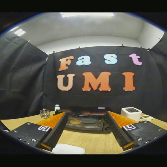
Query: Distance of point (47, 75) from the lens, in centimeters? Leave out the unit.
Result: 110.4
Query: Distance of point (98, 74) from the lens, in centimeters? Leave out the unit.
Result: 87.4
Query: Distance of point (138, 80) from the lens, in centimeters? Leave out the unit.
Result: 72.7
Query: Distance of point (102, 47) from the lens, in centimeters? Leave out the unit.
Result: 92.9
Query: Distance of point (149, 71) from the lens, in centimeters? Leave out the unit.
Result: 69.6
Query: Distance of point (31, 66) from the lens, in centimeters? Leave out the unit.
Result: 93.4
